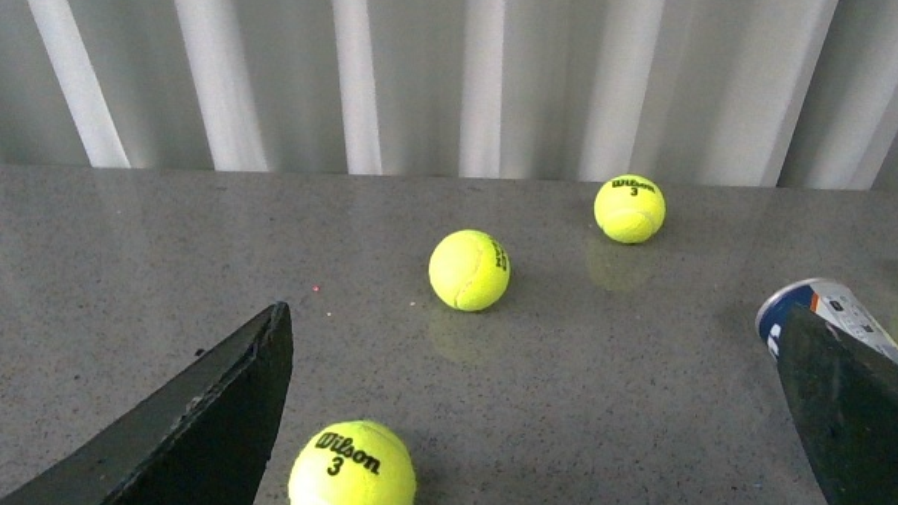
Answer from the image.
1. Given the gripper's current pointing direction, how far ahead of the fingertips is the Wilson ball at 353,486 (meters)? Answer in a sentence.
Looking down the gripper's axis, the fingertips are behind the Wilson ball at 353,486 by 0.114 meters.
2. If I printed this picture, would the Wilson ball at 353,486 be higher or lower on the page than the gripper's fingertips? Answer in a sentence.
In the picture, the Wilson ball at 353,486 appears lower than the gripper's fingertips.
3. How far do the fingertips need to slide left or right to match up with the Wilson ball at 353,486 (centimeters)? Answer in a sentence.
Lining my fingers up with the Wilson ball at 353,486 takes a sideways move of 7.2 centimeters to the left.
